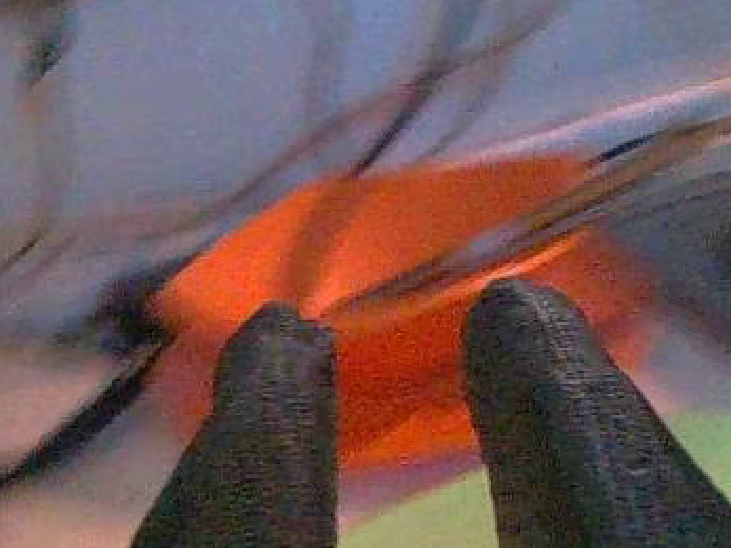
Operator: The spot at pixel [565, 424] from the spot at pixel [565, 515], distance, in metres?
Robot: Looks like 0.008 metres.
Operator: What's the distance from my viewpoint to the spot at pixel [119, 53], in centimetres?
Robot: Maybe 47.2 centimetres.
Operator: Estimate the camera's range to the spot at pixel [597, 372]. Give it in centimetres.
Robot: Its depth is about 8.1 centimetres.
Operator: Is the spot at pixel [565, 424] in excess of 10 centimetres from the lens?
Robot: No
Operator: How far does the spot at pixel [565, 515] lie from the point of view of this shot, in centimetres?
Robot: It's 6.9 centimetres away.
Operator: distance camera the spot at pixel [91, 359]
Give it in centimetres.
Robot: Roughly 45.6 centimetres from the viewpoint.
